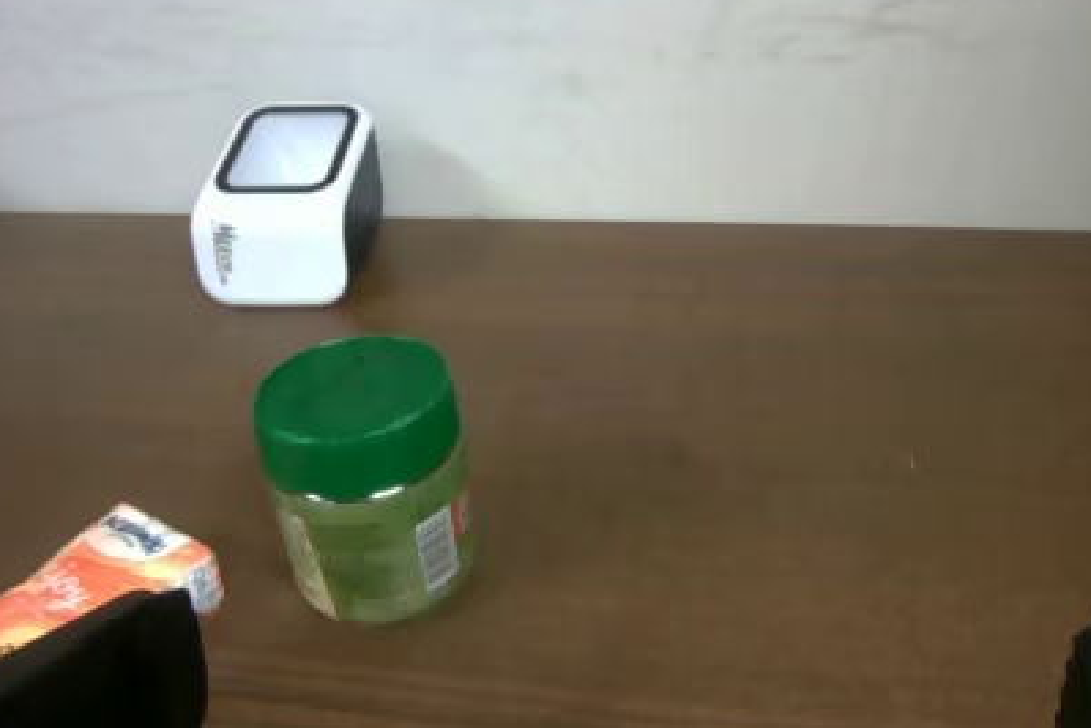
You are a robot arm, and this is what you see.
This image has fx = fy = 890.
[request] Moving the snack bag seen at (x=124, y=556) horizontally to reach the jar seen at (x=356, y=403): right or left?
[reply] right
[request] Is the barcode seen at (x=436, y=535) found to the left or right of the snack bag seen at (x=124, y=556) in this wrist-cam image?
[reply] right
[request] From what you can see, is the jar seen at (x=356, y=403) narrow enough to fit between fingers opened to 10 centimeters? True or false?
[reply] true
